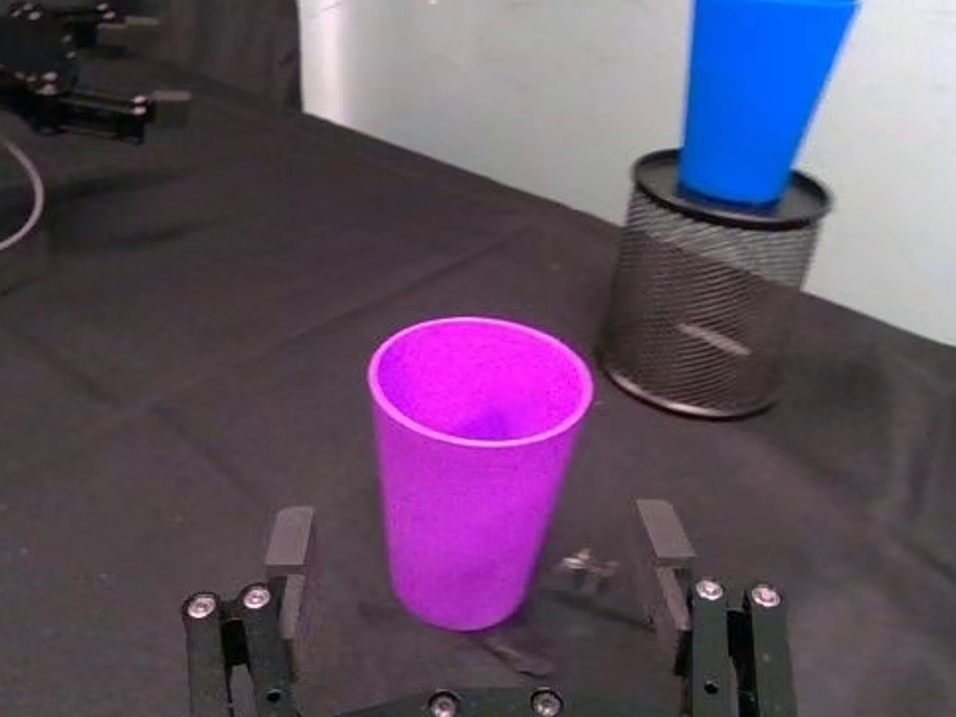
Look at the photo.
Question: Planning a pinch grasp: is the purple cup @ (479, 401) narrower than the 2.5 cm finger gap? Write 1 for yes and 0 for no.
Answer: 0

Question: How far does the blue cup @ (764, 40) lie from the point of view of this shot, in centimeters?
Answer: 29.0 cm

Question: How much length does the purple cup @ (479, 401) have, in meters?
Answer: 0.095 m

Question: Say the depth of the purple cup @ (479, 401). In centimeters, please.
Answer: 26.3 cm

